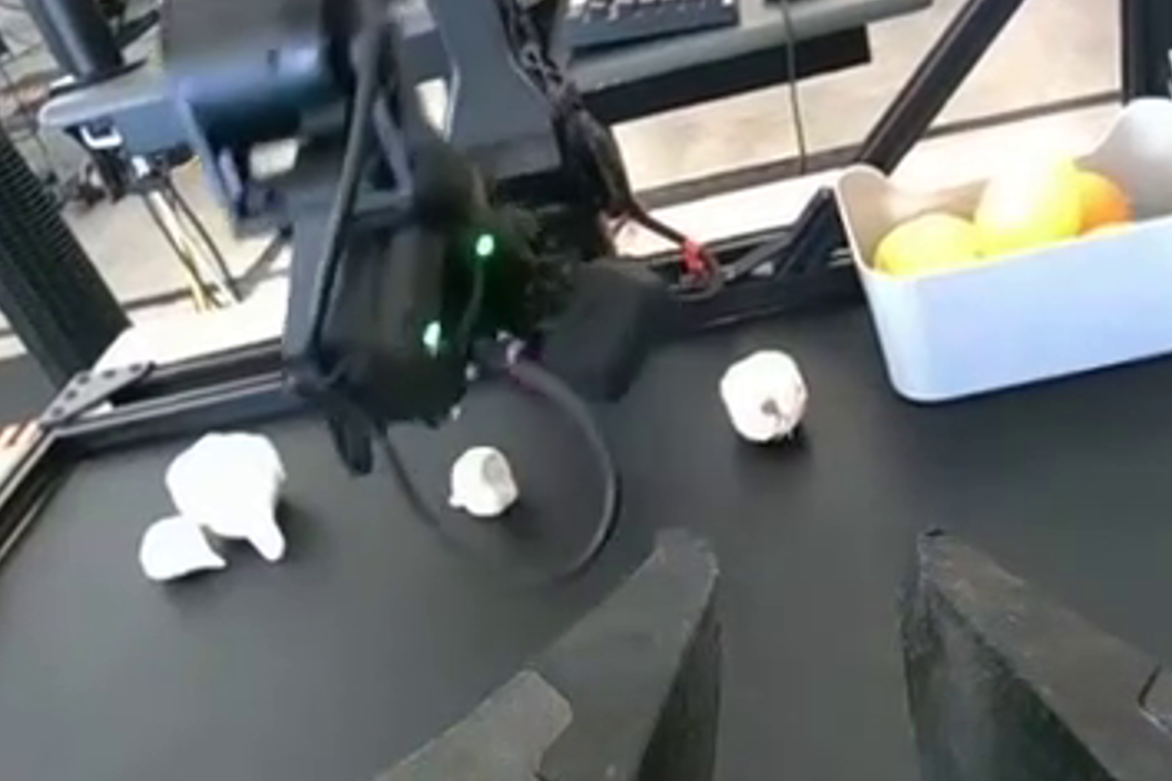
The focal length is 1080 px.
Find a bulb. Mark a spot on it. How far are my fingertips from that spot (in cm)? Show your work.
Where the fingertips would meet: at (814, 578), depth: about 11.0 cm
Bulb: at (223, 474), depth: about 57.8 cm
Forward = object depth - fingertip depth = 57.8 - 11.0 = 46.8 cm
Right of the fingertips: about -27.6 cm
Down from the fingertips: about 2.6 cm
Straight-line distance = sqrt(forward^2 + right^2 + down^2) = sqrt(46.8^2 + (-27.6)^2 + 2.6^2) = 54.4 cm
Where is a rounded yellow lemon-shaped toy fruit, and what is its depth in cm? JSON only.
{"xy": [928, 236], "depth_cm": 59.2}
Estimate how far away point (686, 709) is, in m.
0.080
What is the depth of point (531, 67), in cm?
57.8
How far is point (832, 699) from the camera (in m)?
0.415
